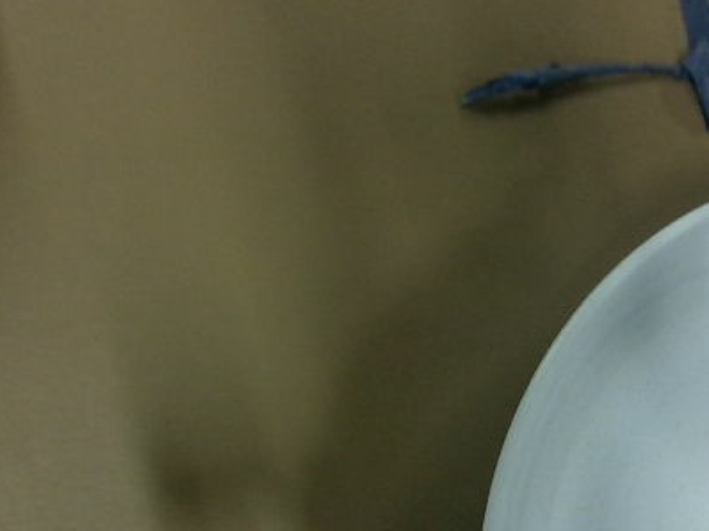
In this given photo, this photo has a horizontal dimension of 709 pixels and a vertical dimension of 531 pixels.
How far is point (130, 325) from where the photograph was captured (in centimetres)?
19.8

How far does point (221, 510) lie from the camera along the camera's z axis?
0.648 ft

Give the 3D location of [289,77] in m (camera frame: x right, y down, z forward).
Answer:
(-0.016, -0.047, 0.210)

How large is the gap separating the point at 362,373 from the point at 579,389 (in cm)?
5.6

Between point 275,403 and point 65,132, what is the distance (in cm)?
8.1

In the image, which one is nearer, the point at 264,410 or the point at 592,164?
the point at 264,410

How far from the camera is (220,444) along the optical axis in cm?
19.9

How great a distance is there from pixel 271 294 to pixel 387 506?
0.06m

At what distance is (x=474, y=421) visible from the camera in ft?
0.69

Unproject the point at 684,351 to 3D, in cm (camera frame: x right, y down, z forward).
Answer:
(9.0, 2.4, 22.0)

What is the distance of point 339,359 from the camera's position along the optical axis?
0.21m

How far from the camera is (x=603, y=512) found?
212mm

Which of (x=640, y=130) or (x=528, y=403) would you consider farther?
(x=640, y=130)

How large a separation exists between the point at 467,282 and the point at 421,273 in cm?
1.3

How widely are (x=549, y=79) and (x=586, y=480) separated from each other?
0.11m

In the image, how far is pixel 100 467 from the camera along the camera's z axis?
0.19 meters

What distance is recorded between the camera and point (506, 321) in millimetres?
215

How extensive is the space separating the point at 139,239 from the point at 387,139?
0.07 m

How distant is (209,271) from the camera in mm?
202

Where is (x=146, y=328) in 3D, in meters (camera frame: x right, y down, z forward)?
(-0.049, 0.015, 0.198)

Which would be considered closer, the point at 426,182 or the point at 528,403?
the point at 528,403
